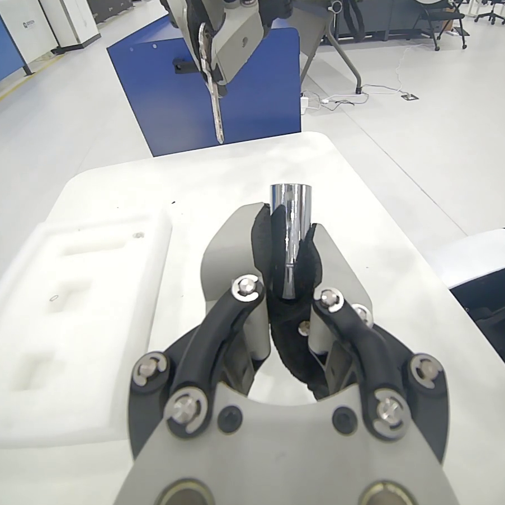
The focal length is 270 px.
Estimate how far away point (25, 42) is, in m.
3.748
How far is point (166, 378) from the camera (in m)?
0.070
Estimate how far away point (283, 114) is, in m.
0.671
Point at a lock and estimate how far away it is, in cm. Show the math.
Pixel: (289, 227)
Endpoints: (290, 183), (290, 299)
Span in the image = 299 - 183 = 116 px
Actual span ≈ 5.0 cm
Depth = focal length × actual span / span in the image = 270 × 5.0 / 116 = 11.6 cm
